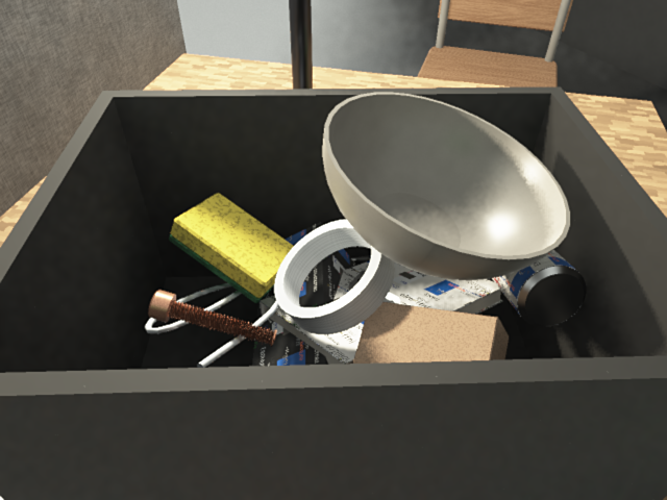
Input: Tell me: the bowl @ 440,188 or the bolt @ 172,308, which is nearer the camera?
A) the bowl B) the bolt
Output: B
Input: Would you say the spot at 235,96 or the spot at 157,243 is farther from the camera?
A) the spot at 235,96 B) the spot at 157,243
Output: B
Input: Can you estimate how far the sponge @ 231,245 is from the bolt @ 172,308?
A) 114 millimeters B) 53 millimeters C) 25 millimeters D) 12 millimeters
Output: A
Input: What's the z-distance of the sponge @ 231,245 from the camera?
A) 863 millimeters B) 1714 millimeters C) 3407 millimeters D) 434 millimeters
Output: D
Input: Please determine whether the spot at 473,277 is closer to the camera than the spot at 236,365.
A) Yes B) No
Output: A
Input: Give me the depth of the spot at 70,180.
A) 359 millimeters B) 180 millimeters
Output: A
